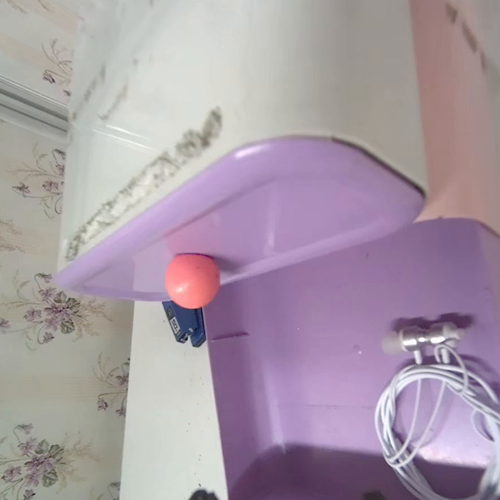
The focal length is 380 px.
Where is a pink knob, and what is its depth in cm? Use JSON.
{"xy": [191, 271], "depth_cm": 16.0}
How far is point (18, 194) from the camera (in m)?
0.639
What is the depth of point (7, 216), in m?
0.624
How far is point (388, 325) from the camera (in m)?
0.222
